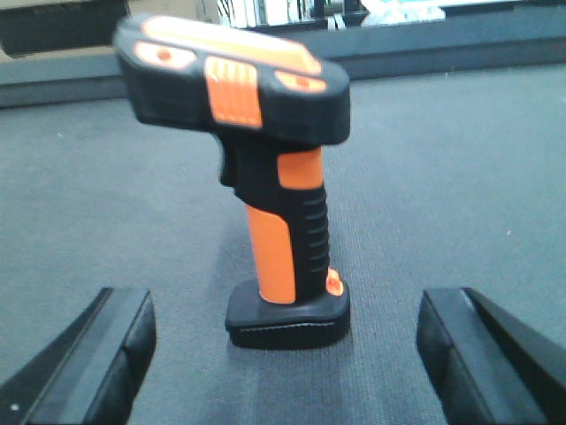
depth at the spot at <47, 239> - 15.7 in
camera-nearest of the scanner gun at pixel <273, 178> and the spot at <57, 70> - the scanner gun at pixel <273, 178>
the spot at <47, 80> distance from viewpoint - 30.6 in
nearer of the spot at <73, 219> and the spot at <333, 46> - the spot at <73, 219>
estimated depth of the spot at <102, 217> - 16.7 in
